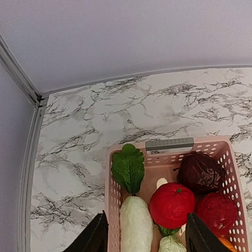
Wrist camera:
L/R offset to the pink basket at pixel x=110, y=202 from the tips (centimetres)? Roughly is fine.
5 cm to the left
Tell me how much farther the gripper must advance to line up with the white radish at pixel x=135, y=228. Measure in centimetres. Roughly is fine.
10 cm
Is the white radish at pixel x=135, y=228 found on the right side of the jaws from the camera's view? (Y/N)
N
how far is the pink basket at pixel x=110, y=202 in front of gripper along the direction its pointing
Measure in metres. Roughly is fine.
0.12 m
